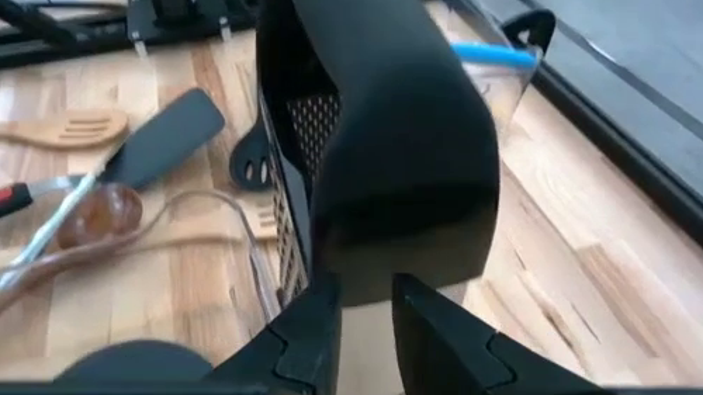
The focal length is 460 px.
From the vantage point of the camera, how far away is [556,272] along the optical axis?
1.153 feet

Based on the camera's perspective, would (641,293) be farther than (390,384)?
Yes

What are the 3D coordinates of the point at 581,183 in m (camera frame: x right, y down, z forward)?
(0.203, -0.012, 0.417)

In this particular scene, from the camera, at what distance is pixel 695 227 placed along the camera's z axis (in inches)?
14.78

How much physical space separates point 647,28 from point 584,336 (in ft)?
8.616

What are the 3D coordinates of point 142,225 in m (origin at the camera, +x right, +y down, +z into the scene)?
(-0.174, 0.023, 0.370)

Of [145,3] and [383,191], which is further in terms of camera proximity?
[145,3]

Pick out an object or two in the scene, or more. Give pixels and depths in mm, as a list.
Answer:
- broad glossy black utensil [380,142]: 103 mm

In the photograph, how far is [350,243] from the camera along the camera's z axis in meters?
0.118

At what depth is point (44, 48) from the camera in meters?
0.535

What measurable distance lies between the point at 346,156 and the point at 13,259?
361mm

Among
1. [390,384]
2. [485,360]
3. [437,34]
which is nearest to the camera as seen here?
[485,360]

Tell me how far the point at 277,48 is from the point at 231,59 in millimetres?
406

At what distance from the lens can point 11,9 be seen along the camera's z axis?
0.499 m

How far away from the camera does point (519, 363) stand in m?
0.063

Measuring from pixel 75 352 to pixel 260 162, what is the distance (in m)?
0.207

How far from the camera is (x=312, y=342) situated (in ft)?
0.225

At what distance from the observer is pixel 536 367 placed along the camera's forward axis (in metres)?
0.062
